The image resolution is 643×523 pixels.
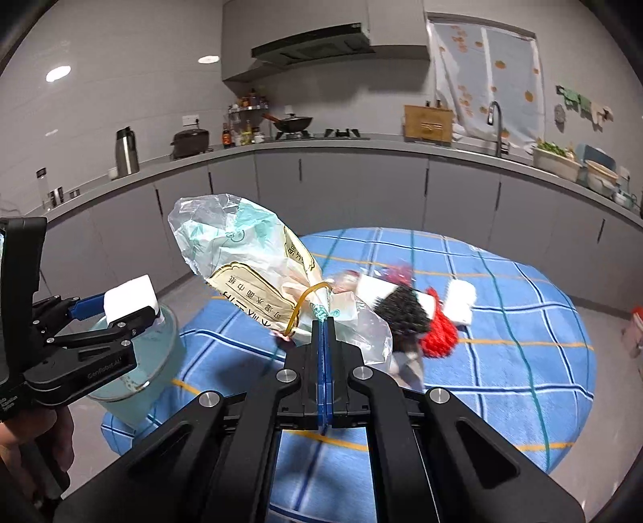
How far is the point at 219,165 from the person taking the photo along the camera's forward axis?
4.887 ft

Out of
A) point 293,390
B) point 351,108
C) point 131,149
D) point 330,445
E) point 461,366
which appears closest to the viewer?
point 293,390

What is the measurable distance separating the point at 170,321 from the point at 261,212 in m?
0.308

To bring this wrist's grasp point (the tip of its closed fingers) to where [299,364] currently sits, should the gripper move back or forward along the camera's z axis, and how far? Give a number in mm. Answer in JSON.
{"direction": "back", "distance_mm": 37}

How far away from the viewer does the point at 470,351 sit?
0.254 meters

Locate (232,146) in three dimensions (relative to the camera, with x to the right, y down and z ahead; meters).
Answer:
(-0.783, -1.082, 2.013)

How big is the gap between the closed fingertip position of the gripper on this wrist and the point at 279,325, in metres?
0.022

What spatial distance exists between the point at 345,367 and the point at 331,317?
0.039 metres

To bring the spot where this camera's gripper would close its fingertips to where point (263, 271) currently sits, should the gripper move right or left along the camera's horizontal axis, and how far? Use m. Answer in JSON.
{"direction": "left", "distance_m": 0.031}

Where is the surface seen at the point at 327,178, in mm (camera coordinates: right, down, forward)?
(62, -560, 1566)

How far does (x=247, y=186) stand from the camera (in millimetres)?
1782

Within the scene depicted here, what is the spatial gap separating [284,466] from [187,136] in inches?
73.44

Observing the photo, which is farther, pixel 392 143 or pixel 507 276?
pixel 392 143

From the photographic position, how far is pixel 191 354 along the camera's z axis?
0.838 ft

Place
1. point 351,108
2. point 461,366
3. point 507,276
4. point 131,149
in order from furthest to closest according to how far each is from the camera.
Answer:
point 351,108 > point 131,149 > point 507,276 > point 461,366

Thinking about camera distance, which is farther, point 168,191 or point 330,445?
point 168,191

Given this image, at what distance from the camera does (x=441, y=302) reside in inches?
13.59

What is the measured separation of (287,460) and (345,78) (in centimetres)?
227.2

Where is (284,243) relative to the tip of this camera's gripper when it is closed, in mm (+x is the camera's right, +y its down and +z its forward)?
(-20, -48, 15)

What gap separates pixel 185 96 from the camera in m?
1.523

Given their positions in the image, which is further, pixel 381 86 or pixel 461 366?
pixel 381 86

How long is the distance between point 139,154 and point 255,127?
1218mm

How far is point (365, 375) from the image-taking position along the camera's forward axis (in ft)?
0.261

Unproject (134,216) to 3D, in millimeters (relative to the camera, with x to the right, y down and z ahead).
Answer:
(-979, -252, 1043)

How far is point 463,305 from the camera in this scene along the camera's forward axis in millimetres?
308

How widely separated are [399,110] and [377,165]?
70.3cm

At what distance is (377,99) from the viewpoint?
1622 millimetres
